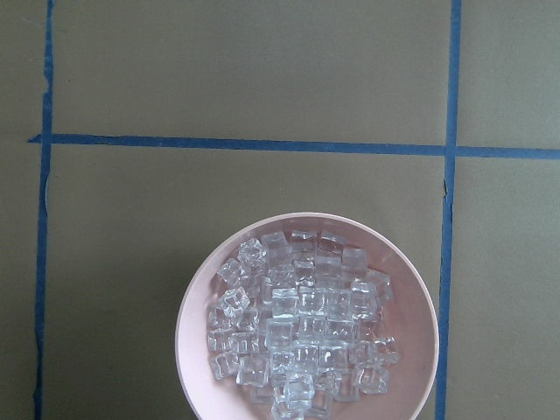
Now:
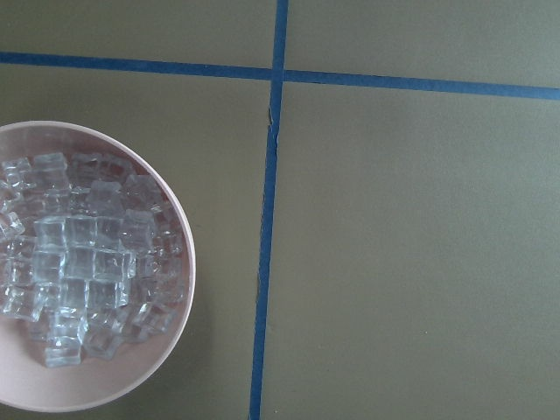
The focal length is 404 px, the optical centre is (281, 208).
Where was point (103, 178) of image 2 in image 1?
[322, 253]
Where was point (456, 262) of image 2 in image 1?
out of view
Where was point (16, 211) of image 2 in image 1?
[244, 286]
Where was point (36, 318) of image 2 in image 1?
[264, 384]
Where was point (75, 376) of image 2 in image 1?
out of view
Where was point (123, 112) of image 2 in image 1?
[313, 188]
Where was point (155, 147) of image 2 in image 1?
hidden
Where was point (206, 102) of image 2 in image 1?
[387, 177]
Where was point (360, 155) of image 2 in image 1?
[526, 219]
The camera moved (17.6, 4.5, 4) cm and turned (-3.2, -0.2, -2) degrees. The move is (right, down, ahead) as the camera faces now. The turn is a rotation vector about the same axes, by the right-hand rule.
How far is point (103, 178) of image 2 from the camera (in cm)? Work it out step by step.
In image 1: (322, 253)
Lens distortion: small
Corrected for the turn = (322, 253) rotated by (3.2, 0.2, 2) degrees = (322, 232)
Disparity in x = 322 − 103 = 219 px
Pixels from centre = 322 − 281 = 41 px
Depth = (focal length × move right − pixels from centre × move ahead) / disparity = (404 × 17.6 − 41 × 4) / 219 = (7110.4 − 164) / 219 = 6946.4 / 219 = 31.7 cm
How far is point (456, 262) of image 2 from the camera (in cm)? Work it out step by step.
In image 1: out of view, so can't triangulate
Depth by eye ≈ 36.9 cm
